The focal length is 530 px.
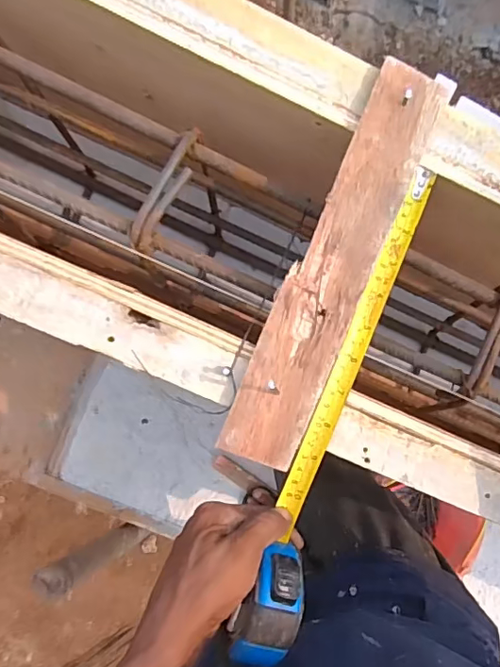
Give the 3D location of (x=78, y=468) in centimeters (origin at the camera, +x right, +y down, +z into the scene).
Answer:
(-39.9, 32.7, 127.3)

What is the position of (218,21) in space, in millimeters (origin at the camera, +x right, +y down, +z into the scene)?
(-17, -207, 415)

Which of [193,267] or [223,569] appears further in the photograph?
[193,267]

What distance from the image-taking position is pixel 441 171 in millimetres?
397

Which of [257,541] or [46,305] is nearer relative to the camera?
[257,541]

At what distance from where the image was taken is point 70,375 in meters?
1.322

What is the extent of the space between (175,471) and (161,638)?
99.2 centimetres

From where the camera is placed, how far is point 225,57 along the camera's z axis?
41.4cm

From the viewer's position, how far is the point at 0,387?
1.321m

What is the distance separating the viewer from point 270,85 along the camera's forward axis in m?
0.412

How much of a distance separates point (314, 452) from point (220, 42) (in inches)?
11.44

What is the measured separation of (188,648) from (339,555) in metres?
0.277

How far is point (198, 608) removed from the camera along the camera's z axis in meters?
0.294

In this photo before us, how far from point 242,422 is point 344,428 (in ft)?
0.245

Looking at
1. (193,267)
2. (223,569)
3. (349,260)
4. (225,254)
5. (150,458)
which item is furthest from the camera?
(150,458)

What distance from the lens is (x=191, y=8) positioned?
0.416 m

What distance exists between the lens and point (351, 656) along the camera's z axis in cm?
32.8

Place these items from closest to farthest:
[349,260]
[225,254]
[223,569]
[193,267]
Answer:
[223,569], [349,260], [193,267], [225,254]

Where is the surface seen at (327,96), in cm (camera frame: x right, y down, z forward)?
(5.9, -16.3, 40.8)

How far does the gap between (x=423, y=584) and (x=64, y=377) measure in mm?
1065

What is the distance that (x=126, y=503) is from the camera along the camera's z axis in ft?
4.096

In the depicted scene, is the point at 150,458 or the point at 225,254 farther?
the point at 150,458

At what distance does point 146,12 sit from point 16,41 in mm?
146
